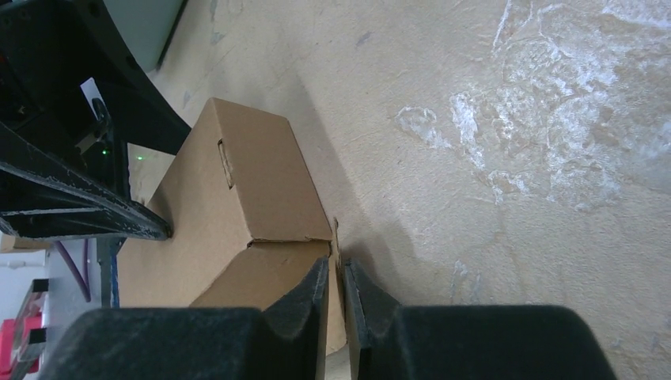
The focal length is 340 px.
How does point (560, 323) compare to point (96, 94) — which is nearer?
point (560, 323)

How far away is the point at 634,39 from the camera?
10.5 centimetres

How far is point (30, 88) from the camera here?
181 mm

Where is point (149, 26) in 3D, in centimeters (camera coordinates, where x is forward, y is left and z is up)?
(37.1, 21.0, 18.4)

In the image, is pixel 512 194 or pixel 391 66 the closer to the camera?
pixel 512 194

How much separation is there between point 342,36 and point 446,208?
0.389 ft

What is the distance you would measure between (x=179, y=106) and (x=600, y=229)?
14.51 inches

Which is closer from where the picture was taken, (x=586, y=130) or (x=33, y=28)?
(x=586, y=130)

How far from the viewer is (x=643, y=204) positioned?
100mm

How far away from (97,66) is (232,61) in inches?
4.11

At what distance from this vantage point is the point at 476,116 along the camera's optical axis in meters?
0.14

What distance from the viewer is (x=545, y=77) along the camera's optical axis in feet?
0.40

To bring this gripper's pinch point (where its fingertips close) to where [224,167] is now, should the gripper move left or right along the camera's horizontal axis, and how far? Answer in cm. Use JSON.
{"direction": "left", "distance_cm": 5.7}

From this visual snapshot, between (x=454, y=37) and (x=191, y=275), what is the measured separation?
6.80 inches

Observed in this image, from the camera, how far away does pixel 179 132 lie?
0.23 m

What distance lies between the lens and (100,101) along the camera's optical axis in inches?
8.89

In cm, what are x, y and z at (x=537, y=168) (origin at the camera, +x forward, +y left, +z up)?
(12.0, -6.9, 0.9)

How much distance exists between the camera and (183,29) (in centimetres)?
37.2

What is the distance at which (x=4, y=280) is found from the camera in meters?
0.94

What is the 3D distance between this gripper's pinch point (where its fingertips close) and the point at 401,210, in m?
0.04

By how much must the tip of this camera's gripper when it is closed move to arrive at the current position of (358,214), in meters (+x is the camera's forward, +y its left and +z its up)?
(0.026, -0.010, 0.016)

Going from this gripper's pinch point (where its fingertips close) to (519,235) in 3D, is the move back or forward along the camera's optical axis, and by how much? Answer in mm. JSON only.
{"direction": "back", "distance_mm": 26}

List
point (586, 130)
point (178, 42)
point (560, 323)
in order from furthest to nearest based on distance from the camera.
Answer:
point (178, 42), point (586, 130), point (560, 323)

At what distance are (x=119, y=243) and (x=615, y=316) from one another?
0.51m

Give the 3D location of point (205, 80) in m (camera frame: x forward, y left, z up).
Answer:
(0.319, 0.128, 0.107)

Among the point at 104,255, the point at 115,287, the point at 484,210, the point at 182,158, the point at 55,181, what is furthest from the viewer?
the point at 104,255

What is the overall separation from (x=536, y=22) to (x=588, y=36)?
1.9 cm
